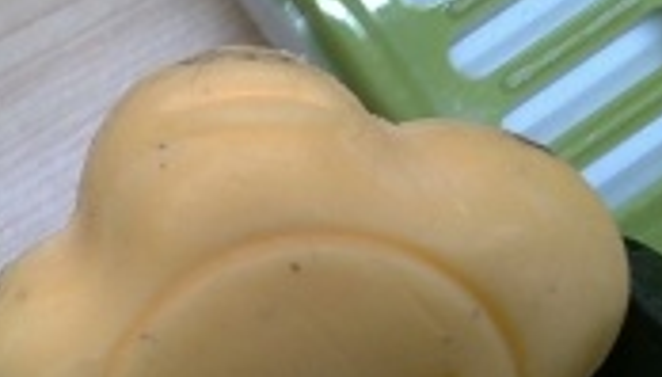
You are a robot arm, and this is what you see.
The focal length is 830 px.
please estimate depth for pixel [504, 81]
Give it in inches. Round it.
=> 7
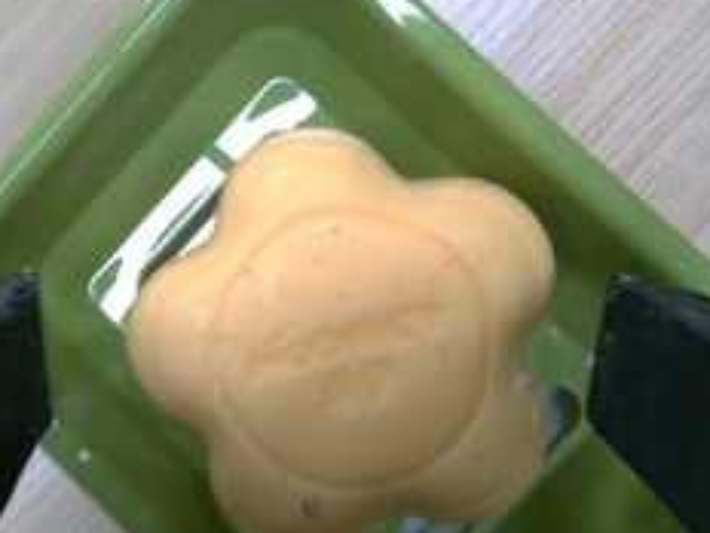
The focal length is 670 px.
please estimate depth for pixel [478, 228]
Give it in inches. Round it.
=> 3
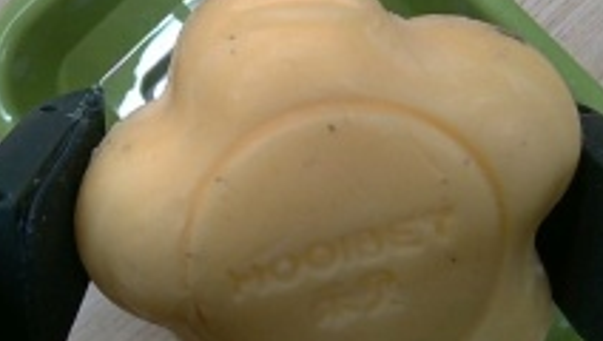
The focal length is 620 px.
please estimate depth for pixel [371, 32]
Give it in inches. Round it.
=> 3
